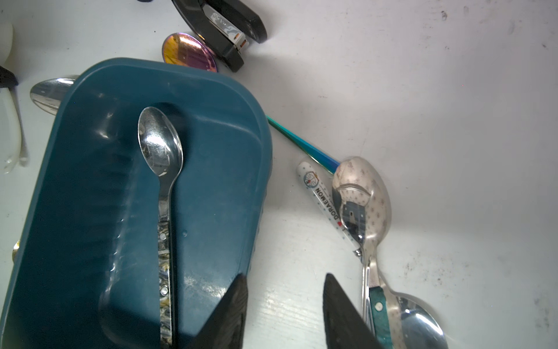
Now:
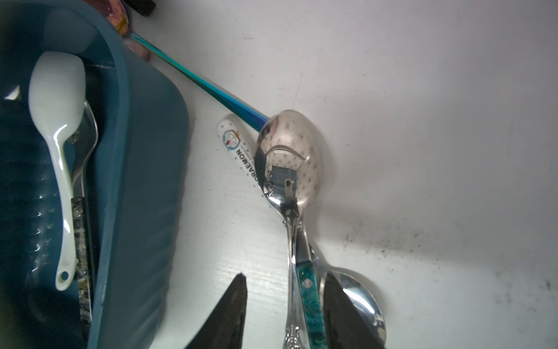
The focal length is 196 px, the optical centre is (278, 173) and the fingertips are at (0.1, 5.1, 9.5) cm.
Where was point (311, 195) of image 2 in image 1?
[381, 230]
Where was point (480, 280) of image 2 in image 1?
[521, 305]
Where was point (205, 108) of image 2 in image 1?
[282, 150]
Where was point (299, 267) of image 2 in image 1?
[371, 292]
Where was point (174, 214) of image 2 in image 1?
[255, 240]
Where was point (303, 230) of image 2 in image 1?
[373, 259]
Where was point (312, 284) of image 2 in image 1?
[383, 307]
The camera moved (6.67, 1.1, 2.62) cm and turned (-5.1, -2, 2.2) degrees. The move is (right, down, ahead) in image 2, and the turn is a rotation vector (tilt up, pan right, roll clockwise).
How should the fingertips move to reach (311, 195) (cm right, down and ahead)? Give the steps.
Same point in image 1: (381, 230)
Lens distortion: small
Without the rotation = (381, 230) rotated by (5.1, 2, -2.2) degrees = (389, 208)
Shift in x = 389 - 311 = 78 px
Pixels from centre = 389 - 278 = 111 px
Depth = (focal length * move right - pixels from centre * move ahead) / shift = (196 * 6.67 - 111 * 2.62) / 78 = (1307.32 - 290.82) / 78 = 1016.5 / 78 = 13.0 cm
Right of the camera: about 2.2 cm
Down from the camera: about 1.3 cm
From the fingertips = (right, down, depth) - fingertips = (2.2, 1.3, 13.0) - (0.1, 5.1, 9.5) = (2.1, -3.8, 3.5) cm
Between the fingers? no
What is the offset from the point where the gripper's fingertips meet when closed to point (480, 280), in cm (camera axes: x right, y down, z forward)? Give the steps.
Same point in image 1: (521, 305)
Lens distortion: small
Without the rotation = (521, 305) rotated by (5.1, 2, -2.2) degrees = (530, 277)
Shift in x = 530 - 480 = 50 px
Pixels from centre = 530 - 278 = 252 px
Depth = (focal length * move right - pixels from centre * move ahead) / shift = (196 * 6.67 - 252 * 2.62) / 50 = (1307.32 - 660.24) / 50 = 647.08 / 50 = 12.9 cm
Right of the camera: about 13.4 cm
Down from the camera: about 6.5 cm
From the fingertips = (right, down, depth) - fingertips = (13.4, 6.5, 12.9) - (0.1, 5.1, 9.5) = (13.3, 1.4, 3.4) cm
Between the fingers? no
